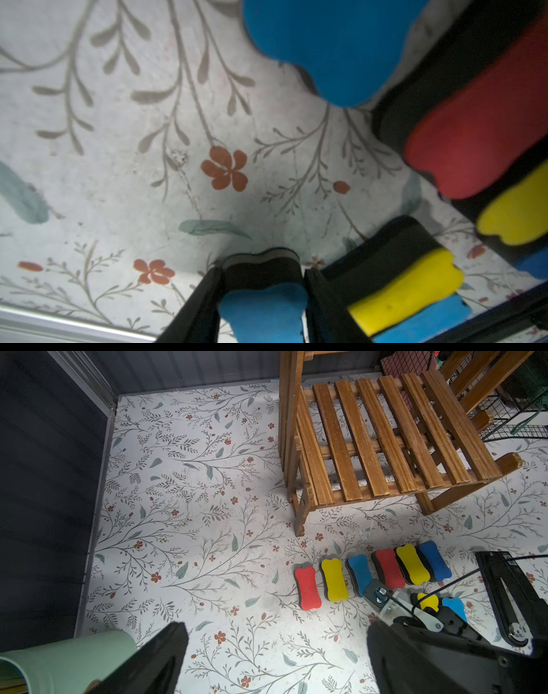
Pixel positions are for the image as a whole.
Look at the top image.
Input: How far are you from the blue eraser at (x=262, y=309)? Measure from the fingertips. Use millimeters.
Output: 14
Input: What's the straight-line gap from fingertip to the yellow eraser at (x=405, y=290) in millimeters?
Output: 63
